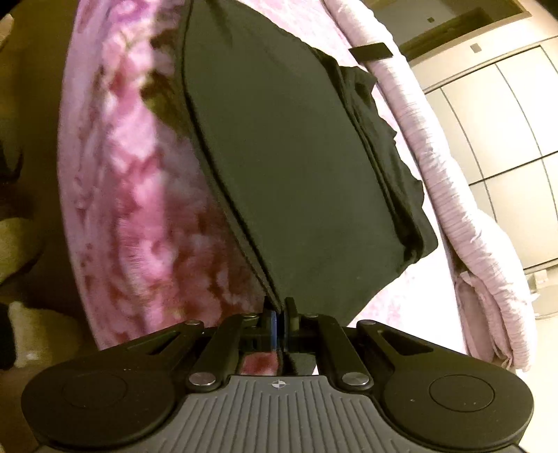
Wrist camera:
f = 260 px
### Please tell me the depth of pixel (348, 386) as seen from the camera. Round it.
5 centimetres

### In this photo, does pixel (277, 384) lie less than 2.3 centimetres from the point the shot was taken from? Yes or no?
No

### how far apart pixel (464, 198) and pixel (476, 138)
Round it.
132 centimetres

